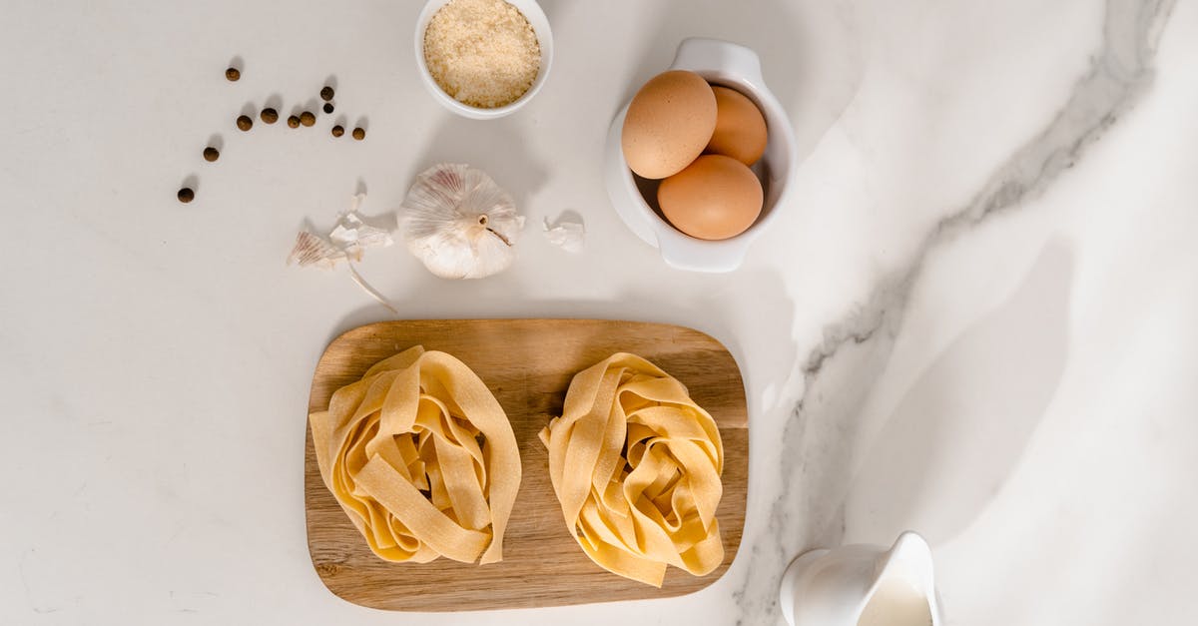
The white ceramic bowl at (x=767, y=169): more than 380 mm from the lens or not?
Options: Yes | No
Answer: Yes
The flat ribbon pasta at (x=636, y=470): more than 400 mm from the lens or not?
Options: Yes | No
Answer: Yes
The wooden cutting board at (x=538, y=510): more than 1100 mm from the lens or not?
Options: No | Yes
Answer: No
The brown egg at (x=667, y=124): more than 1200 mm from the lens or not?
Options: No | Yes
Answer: No
